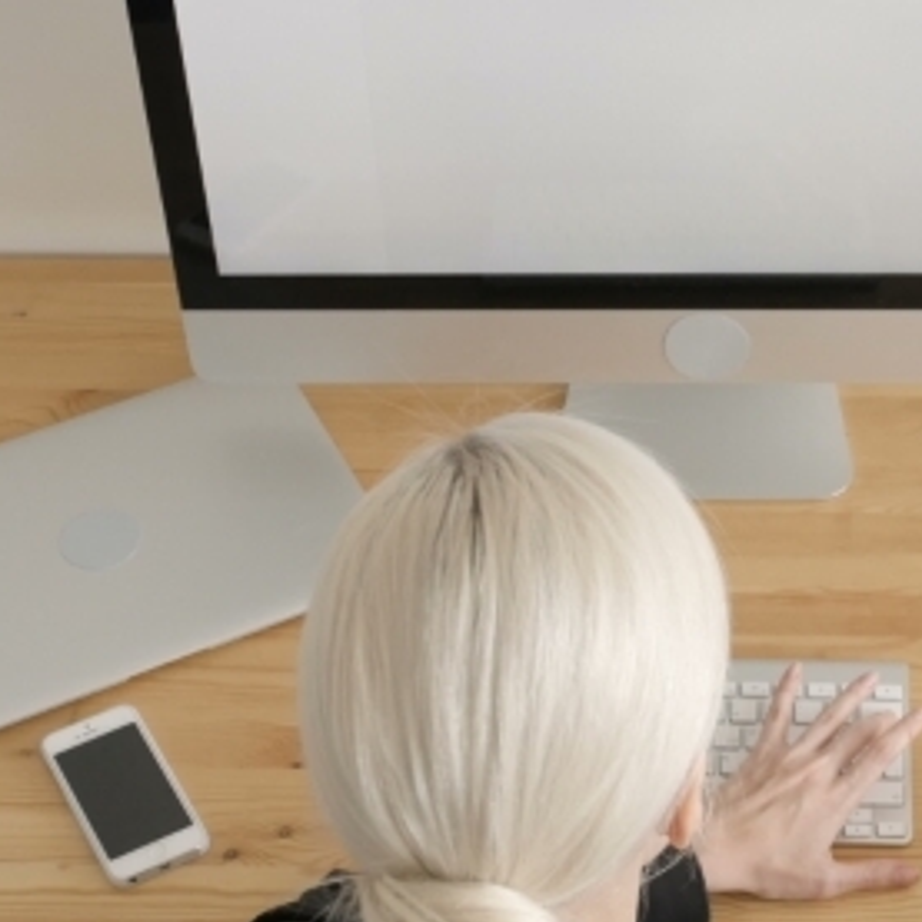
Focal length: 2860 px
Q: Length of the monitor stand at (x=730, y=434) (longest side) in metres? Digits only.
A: 0.20
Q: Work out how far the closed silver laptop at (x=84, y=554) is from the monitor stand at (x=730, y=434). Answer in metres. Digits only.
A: 0.44
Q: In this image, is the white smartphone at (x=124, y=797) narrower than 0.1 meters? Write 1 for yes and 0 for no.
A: 1
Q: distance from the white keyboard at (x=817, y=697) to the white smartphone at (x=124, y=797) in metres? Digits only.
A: 0.44
